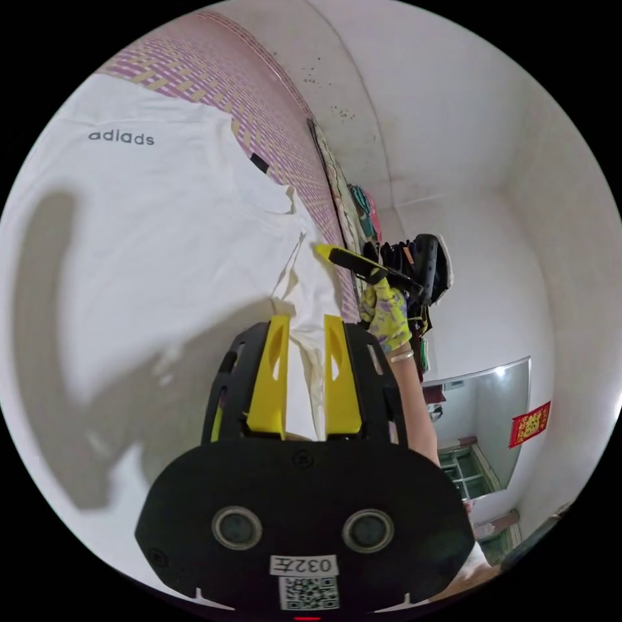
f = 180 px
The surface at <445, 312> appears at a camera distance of 6.2 feet.
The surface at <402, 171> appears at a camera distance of 5.3 feet.
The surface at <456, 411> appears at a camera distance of 11.9 feet.
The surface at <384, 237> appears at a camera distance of 7.5 feet.
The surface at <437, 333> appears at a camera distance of 6.2 feet.
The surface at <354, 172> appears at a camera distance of 5.5 feet.
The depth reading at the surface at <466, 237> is 5.9 feet.
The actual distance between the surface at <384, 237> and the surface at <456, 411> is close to 16.4 feet.
